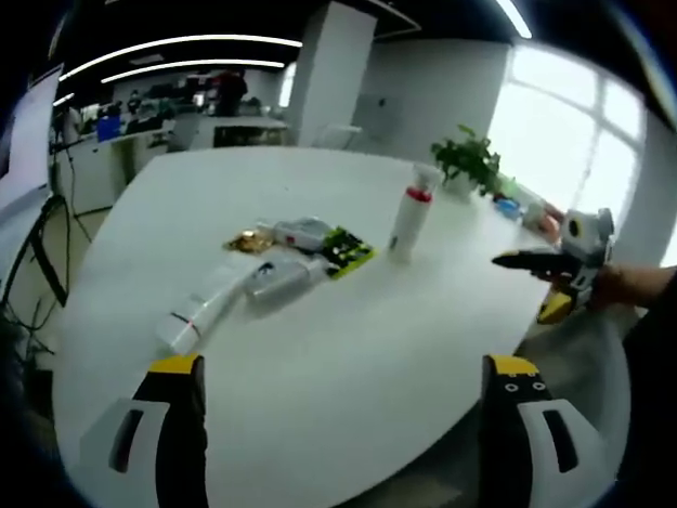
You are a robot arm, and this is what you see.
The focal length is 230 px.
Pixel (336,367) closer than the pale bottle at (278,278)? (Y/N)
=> Y
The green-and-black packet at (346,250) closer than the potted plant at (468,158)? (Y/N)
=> Y
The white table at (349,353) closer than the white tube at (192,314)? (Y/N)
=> N
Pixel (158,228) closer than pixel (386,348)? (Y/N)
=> N
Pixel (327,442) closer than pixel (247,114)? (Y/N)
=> Y
